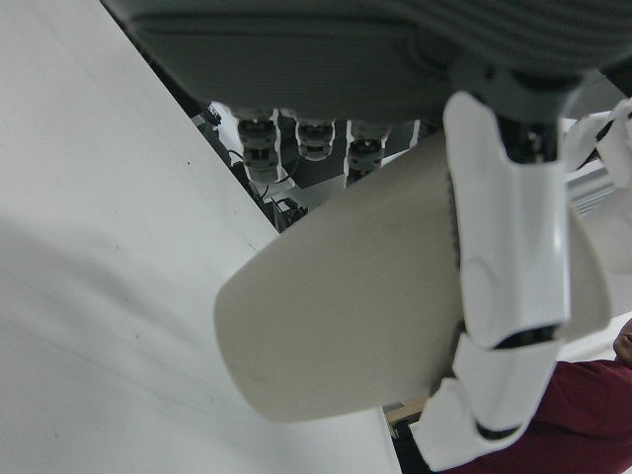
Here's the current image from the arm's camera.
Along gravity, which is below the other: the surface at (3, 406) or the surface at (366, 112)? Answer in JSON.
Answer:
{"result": "surface at (3, 406)"}
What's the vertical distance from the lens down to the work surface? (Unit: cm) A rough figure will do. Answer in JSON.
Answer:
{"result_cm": 19}
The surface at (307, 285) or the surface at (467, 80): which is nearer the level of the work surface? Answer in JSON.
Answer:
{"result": "surface at (307, 285)"}
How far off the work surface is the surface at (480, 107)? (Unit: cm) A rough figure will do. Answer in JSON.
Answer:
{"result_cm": 21}
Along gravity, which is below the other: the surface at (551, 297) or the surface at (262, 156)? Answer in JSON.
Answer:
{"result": "surface at (262, 156)"}
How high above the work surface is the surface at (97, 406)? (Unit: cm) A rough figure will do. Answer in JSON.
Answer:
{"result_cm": 0}
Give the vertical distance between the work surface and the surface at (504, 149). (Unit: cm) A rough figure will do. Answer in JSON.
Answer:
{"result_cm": 21}
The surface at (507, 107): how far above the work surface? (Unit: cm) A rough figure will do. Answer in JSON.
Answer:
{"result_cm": 21}
